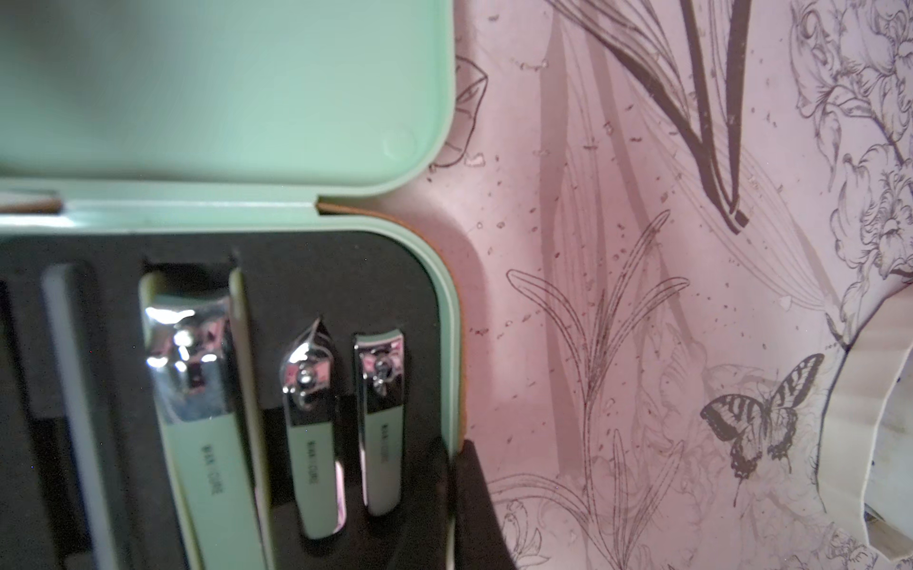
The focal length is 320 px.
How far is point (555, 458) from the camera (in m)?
0.126
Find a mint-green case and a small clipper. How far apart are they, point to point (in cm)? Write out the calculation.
Mint-green case: at (188, 117), depth ≈ 6.6 cm
Small clipper: at (382, 349), depth ≈ 8.3 cm
Difference across the image ≈ 6.1 cm
Depth difference = 8.3 − 6.6 = 1.7 cm
Distance = √(difference across the image² + depth difference²) = √(6.1² + 1.7²) = 6.3 cm
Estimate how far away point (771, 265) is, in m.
0.153
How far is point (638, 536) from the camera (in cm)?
15.0
